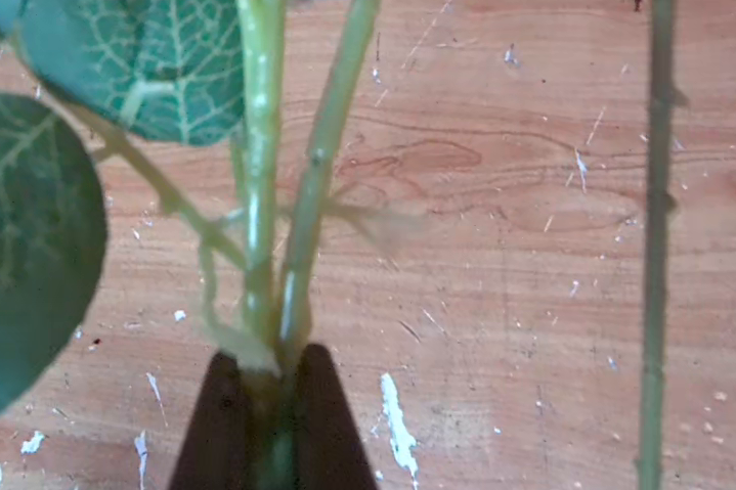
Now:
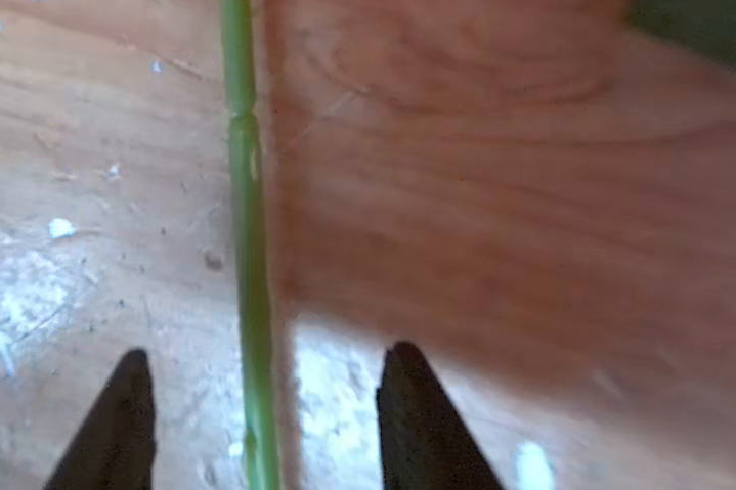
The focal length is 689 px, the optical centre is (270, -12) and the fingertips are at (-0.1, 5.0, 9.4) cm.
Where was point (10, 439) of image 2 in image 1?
[157, 436]
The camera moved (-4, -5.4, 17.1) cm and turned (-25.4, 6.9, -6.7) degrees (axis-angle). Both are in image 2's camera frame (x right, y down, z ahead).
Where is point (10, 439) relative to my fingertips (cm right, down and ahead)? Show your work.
Match in image 1: (157, 436)
Lens distortion: small
Without the rotation = (157, 436) rotated by (25.4, -6.9, 6.7) degrees = (64, 69)
Disparity in y = 69 - 439 = -370 px
Pixels from centre = 69 - (-12) = 81 px
Depth = (focal length * move down - pixels from centre * move ahead) / disparity = (689 * (-5.4) - 81 * 17.1) / (-370) = (-3720.6 - 1385.1) / (-370) = -5105.7 / (-370) = 13.8 cm
Right of the camera: about -5.2 cm
Down from the camera: about 8.5 cm
Offset = (right, down, depth) - fingertips = (-5.2, 8.5, 13.8) - (-0.1, 5.0, 9.4) = (-5.1, 3.5, 4.4) cm
Is that point where the fingertips would close? no
